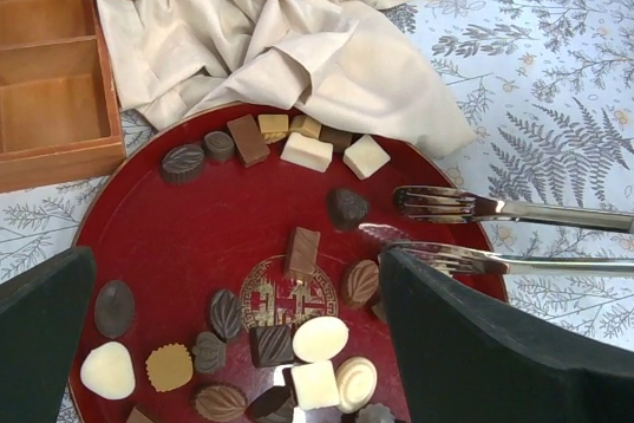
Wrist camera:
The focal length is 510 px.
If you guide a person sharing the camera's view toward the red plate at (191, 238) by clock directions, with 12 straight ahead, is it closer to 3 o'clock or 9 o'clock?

9 o'clock.

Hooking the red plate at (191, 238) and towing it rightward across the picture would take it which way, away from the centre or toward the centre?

Toward the centre.

